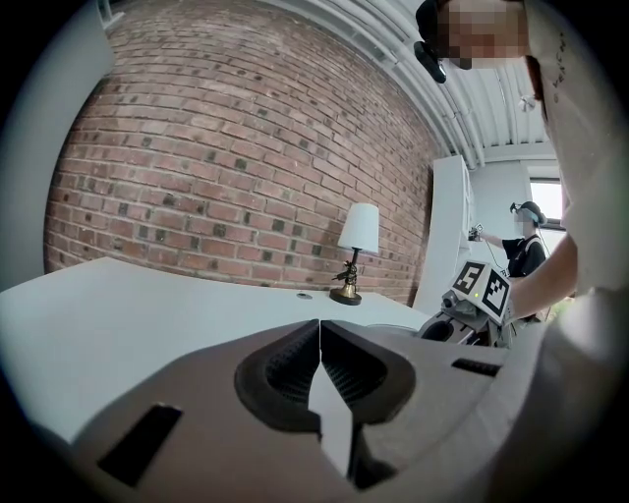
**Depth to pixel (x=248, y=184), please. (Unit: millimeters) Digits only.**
452

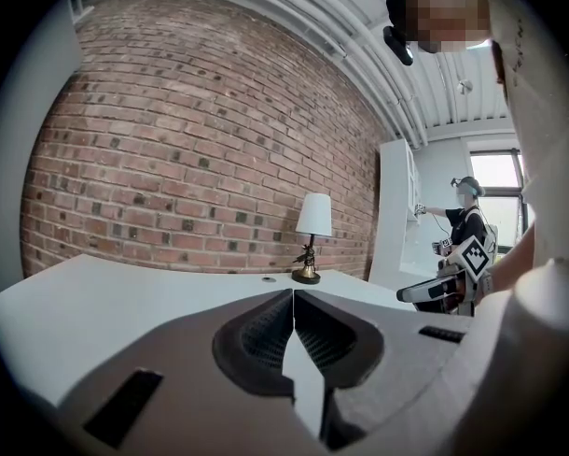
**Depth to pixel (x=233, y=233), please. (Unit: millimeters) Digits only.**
538

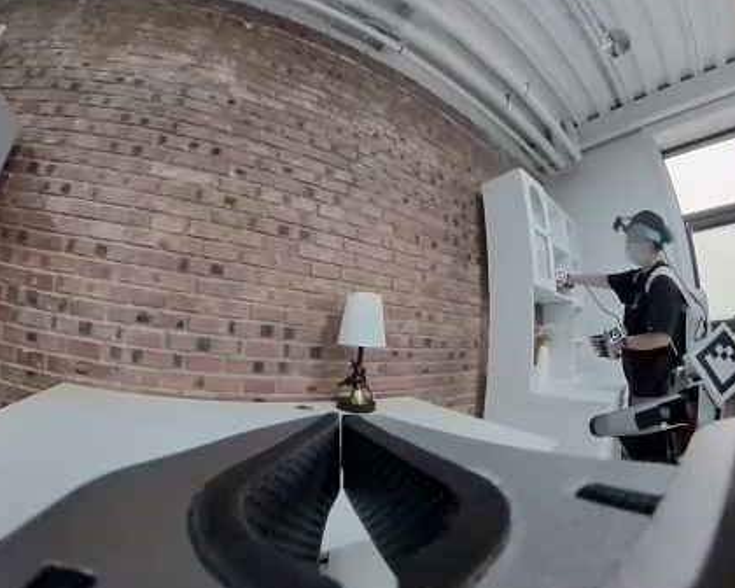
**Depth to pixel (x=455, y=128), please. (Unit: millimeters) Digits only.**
1547

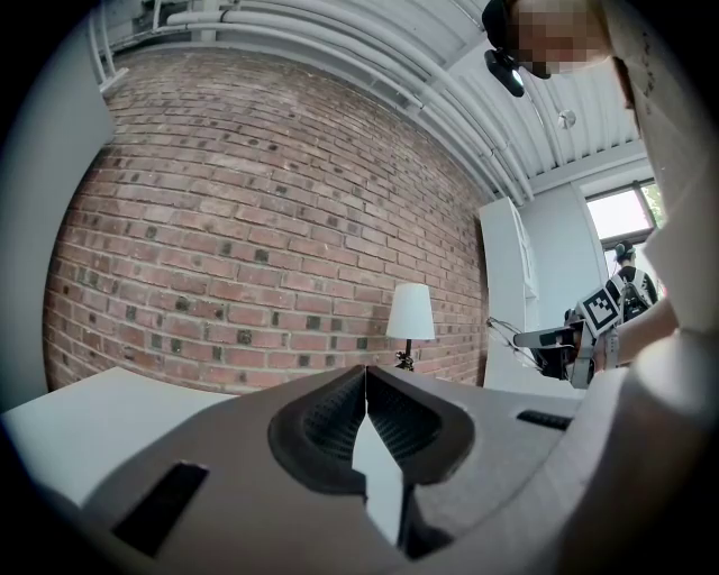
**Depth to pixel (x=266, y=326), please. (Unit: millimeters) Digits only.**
432

